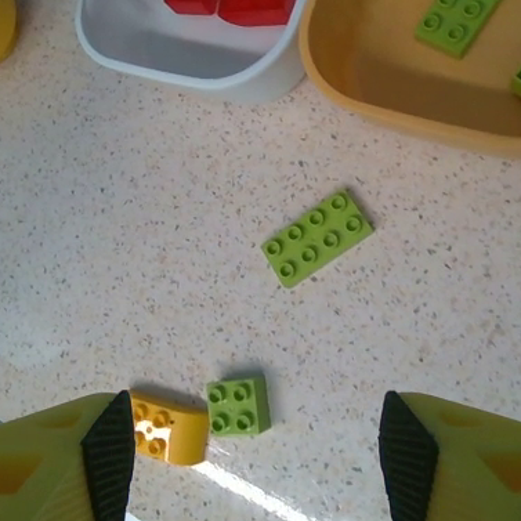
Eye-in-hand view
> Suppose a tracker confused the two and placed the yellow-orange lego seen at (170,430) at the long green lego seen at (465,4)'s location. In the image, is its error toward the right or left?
Right
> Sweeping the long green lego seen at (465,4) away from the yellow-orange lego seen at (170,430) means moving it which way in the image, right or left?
Right
